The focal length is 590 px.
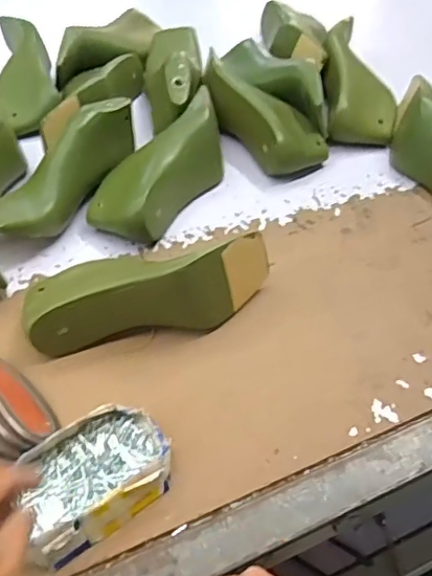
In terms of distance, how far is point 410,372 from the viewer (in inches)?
19.88

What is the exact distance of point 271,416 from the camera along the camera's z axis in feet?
1.558

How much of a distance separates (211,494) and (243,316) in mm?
175

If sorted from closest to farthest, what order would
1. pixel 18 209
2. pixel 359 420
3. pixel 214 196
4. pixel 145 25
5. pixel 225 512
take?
pixel 225 512, pixel 359 420, pixel 18 209, pixel 214 196, pixel 145 25

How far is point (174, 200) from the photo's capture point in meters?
0.634

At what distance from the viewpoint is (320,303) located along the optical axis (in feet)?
1.854

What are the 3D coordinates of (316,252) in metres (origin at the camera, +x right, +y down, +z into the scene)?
(0.103, -0.036, 0.612)

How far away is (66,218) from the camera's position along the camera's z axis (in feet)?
2.053

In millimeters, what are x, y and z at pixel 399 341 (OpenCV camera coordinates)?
(163, 49, 531)

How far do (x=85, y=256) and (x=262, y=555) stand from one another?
348mm

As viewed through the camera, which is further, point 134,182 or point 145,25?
point 145,25

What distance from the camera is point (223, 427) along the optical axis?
46.8 centimetres

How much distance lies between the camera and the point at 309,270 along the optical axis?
0.592 metres

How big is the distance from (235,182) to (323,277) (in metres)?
0.180

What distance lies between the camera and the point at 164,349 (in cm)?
52.3

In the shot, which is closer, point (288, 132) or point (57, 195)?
point (57, 195)

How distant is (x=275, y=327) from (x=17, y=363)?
23.5cm

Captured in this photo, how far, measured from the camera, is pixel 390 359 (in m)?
0.516

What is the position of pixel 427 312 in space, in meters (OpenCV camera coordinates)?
(0.196, 0.023, 0.555)

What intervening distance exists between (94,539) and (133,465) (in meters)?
0.059

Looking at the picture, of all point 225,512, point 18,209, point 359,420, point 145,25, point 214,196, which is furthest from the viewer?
point 145,25

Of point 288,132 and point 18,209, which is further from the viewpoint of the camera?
point 288,132

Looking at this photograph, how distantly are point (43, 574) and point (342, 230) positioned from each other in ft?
1.435
